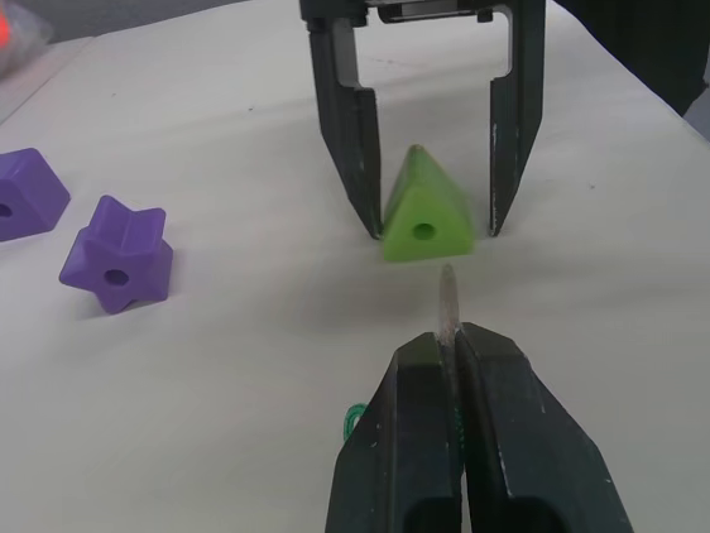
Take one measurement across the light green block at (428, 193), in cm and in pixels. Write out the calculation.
Real size ≈ 3.8 cm
Endpoints: (428, 154), (428, 258)
Size in pixels = 258 - 154 = 104 px
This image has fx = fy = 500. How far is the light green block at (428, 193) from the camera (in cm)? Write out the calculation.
Depth = focal length × real size / size in pixels = 500 × 3.8 / 104 = 18.3 cm
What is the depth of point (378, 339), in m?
0.149
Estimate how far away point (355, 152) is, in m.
0.167
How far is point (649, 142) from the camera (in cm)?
20.2
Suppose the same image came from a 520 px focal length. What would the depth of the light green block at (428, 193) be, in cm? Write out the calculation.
Depth = focal length × real size / size in pixels = 520 × 3.8 / 104 = 19.0 cm
